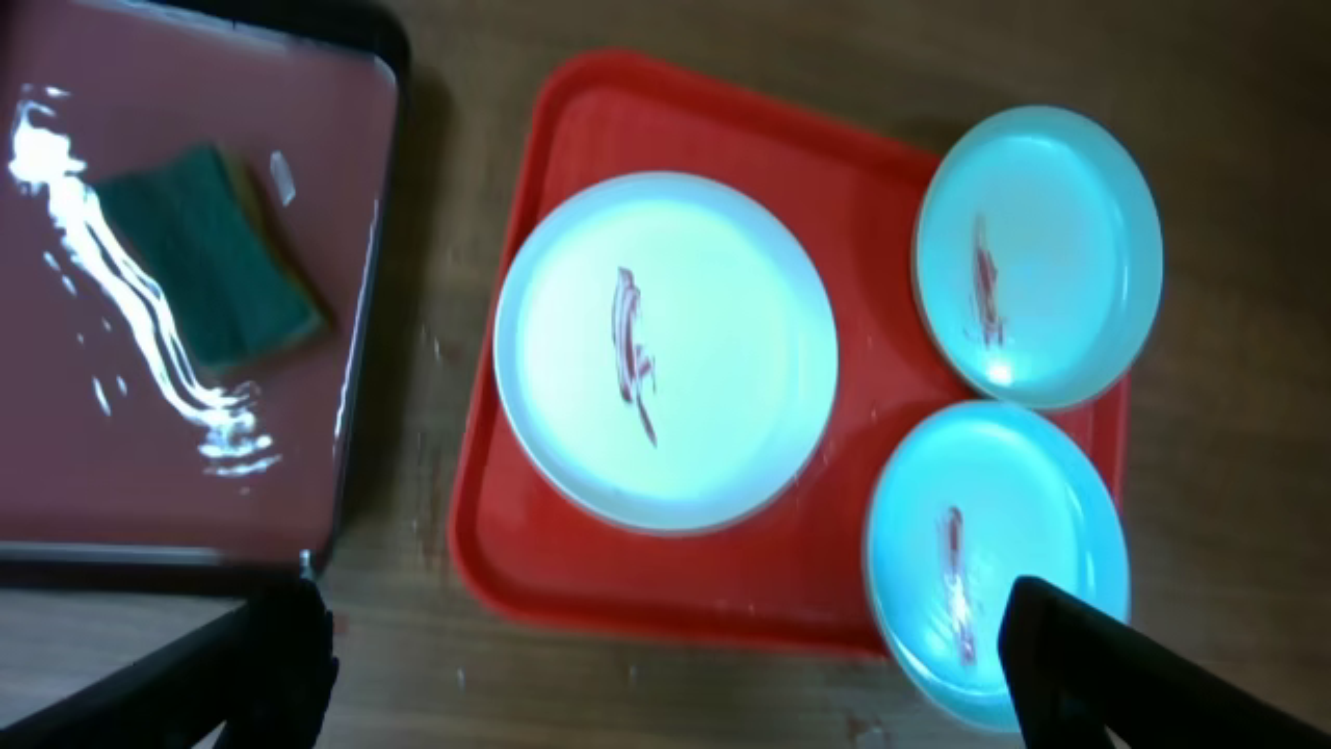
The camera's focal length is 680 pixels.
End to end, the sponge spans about 3.6 in.
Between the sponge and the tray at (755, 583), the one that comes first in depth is the sponge.
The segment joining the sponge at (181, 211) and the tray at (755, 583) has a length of 12.9 in.
